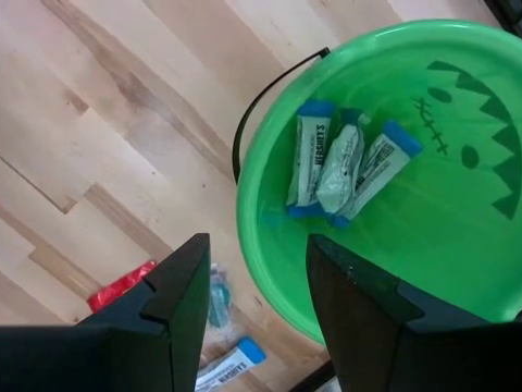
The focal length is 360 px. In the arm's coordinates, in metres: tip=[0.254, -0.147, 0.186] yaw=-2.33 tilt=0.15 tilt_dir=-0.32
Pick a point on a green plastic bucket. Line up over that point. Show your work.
Green plastic bucket: at (469, 228)
Spot straight below the gripper: (264, 204)
Error right in the picture ≈ 0.130 m
Error up in the picture ≈ -0.028 m
Picture right, in the arm's axes = (cos(yaw), sin(yaw)) = (cos(-2.33), sin(-2.33)) = (-0.688, -0.725)
Picture up, in the arm's axes = (-sin(yaw), cos(yaw)) = (0.725, -0.688)
Move = error right × picture right + error up × picture up = 0.130 × (-0.688, -0.725) + (-0.028) × (0.725, -0.688) = (-0.110, -0.075) m
Target = tip + move = (0.254, -0.147) + (-0.110, -0.075) = (0.144, -0.222) m
Length of the move = √((-0.110)² + (-0.075)²) = 0.133 m
Already lined up (within 0.02 m)? 0.133 ≥ 0.02, so no
